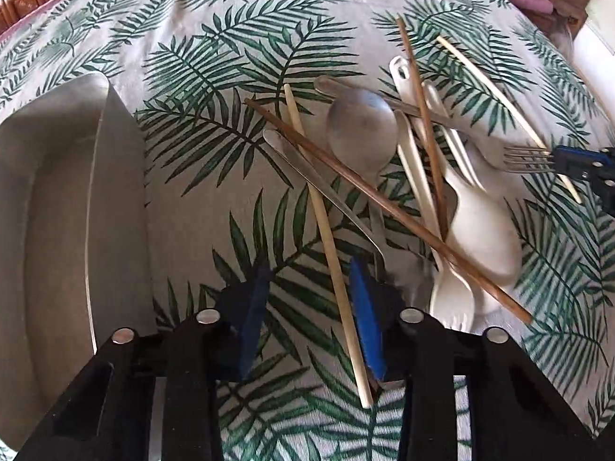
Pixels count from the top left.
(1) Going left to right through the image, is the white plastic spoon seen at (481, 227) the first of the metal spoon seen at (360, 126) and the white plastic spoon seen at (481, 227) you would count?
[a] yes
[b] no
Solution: b
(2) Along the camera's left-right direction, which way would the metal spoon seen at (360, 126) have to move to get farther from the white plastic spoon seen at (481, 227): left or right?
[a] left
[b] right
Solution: a
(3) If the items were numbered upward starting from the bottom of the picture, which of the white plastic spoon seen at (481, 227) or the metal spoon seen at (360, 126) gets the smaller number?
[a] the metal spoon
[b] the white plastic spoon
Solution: b
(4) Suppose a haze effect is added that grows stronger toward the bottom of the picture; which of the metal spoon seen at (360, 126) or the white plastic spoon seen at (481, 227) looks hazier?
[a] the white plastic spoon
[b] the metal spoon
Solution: a
